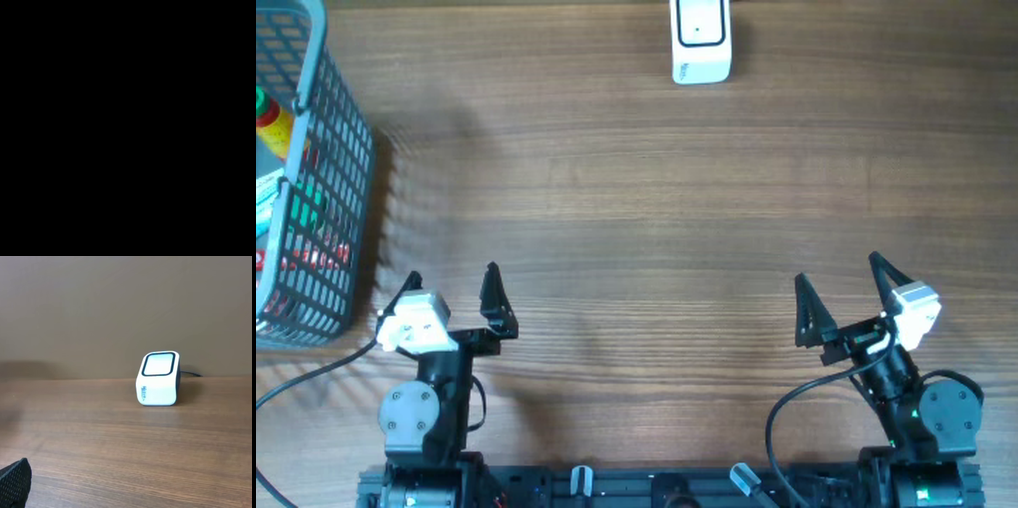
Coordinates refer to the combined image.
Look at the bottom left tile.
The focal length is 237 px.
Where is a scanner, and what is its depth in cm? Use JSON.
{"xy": [157, 378], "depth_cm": 50.5}
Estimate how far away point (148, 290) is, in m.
0.573
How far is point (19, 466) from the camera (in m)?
0.087
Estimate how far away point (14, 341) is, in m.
0.783
